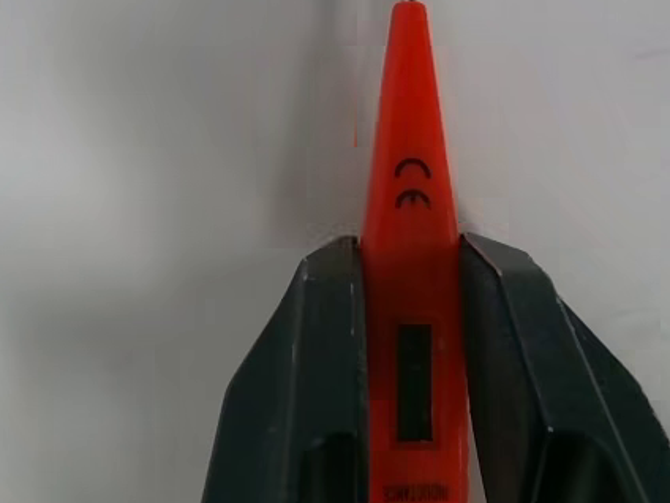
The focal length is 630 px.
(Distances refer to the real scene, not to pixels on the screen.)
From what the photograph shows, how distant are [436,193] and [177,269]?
44 millimetres

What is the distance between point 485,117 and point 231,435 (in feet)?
0.21

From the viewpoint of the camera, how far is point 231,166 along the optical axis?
10.3 centimetres

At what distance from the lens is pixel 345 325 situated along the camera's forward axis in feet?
0.23

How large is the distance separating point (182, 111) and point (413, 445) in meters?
0.06

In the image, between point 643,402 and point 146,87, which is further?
point 146,87

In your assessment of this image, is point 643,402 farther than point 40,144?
No

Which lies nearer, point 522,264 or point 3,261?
point 522,264

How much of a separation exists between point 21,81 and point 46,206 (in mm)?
21

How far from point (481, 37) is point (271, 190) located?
0.141 ft

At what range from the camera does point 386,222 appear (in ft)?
0.29

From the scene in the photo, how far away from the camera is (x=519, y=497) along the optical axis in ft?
0.21

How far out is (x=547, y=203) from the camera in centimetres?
10.2

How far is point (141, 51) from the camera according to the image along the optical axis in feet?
0.34

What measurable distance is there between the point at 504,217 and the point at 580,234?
0.01 m

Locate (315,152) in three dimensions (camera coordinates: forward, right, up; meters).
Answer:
(0.102, -0.003, 0.016)

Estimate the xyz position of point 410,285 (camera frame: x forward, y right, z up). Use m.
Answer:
(0.087, 0.010, -0.005)

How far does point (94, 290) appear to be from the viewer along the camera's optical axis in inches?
4.13

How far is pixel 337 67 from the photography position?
10.2 centimetres

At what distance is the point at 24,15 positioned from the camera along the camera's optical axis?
104mm

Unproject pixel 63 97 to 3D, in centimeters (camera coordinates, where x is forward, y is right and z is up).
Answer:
(10.4, -4.5, 2.6)
